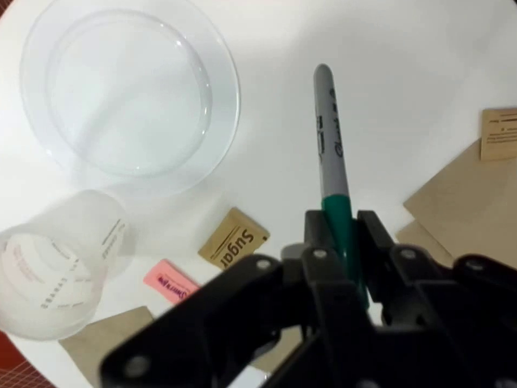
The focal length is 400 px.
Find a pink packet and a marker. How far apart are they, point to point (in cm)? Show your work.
Pink packet: pixel (164, 278), depth ~ 41.7 cm
Marker: pixel (330, 148), depth ~ 18.8 cm
Difference in the image plane ~ 17.7 cm
Depth difference = 41.7 - 18.8 = 22.9 cm
Total distance = sqrt(difference in the image plane**2 + depth difference**2) = sqrt(17.7**2 + 22.9**2) = 28.9 cm
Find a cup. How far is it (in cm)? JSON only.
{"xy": [40, 266], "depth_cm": 35.6}
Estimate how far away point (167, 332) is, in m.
0.091
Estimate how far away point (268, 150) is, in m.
0.372
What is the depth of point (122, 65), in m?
0.343
